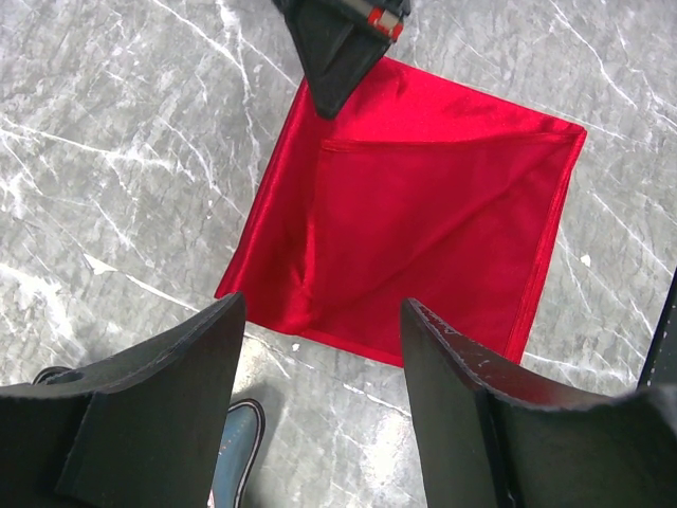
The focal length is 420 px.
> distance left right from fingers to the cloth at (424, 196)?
74 mm right
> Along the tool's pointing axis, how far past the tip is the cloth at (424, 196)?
169 mm
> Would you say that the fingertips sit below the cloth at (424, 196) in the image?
yes
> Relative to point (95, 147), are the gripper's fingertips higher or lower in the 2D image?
lower
